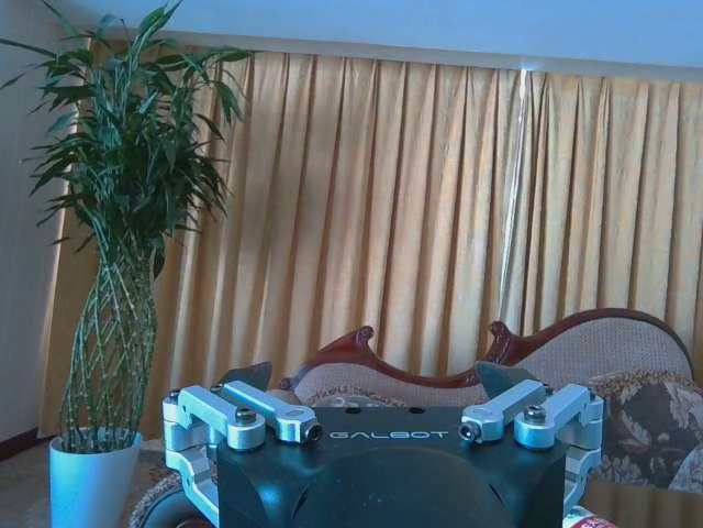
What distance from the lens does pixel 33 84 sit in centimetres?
217.8

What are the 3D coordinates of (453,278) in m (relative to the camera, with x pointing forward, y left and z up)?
(2.381, -0.549, -0.049)

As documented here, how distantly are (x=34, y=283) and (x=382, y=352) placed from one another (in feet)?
6.300

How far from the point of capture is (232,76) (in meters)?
2.485

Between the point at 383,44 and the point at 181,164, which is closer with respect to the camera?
the point at 181,164

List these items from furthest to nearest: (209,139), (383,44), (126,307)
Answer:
(209,139), (383,44), (126,307)

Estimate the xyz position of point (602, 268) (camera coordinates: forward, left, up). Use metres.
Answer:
(2.373, -1.375, 0.005)

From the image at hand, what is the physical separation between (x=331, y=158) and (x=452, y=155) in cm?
67.7

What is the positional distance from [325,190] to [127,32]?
134.0 centimetres

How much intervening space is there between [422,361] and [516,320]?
0.556 meters

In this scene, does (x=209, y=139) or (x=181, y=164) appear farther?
(x=209, y=139)

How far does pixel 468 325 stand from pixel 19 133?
8.171 feet

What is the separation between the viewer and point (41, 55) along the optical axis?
7.094 feet

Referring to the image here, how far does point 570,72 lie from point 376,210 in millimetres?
1329

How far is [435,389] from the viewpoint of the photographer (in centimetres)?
177.9

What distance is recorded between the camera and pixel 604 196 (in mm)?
2388

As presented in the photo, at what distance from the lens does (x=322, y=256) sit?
7.990 ft

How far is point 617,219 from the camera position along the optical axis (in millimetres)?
2377

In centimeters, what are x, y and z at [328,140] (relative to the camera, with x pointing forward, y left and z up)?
(245.0, 13.8, 73.4)

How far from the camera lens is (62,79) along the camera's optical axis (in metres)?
2.135

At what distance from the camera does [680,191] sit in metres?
2.360

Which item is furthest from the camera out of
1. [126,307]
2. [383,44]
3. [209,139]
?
[209,139]

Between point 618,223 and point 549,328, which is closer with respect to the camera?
point 549,328
